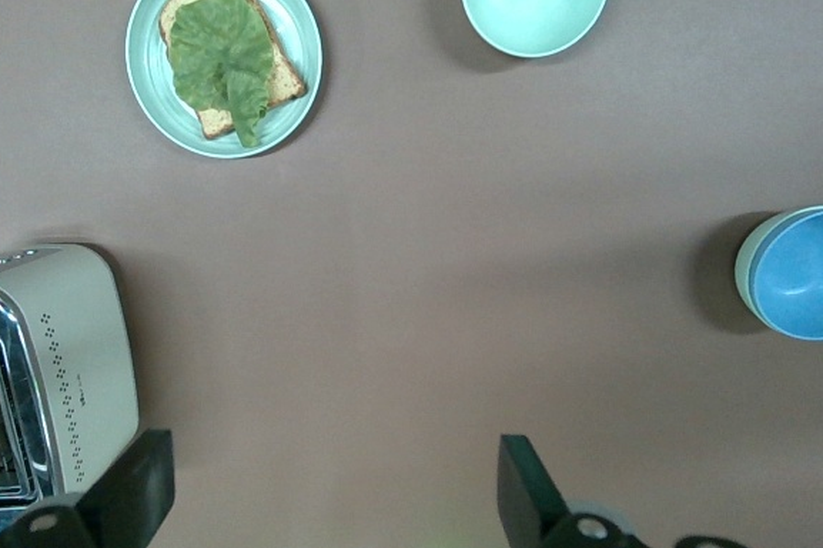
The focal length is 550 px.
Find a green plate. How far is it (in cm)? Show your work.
Position in the image: (285, 6)
Edge pixels: (126, 54), (321, 54)
Apparent size = 321 − 126 = 195 px
Physical size ≈ 19.9 cm
Distance = focal length × physical size ÷ apparent size = 550 × 19.9 ÷ 195 = 56.1 cm
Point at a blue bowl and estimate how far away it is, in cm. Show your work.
Position in the image: (780, 257)
Edge pixels: (779, 214), (779, 331)
Apparent size = 331 − 214 = 117 px
Physical size ≈ 11.8 cm
Distance = focal length × physical size ÷ apparent size = 550 × 11.8 ÷ 117 = 55.5 cm
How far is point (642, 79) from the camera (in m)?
0.564
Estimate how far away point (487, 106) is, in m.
0.576
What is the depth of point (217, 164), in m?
0.599
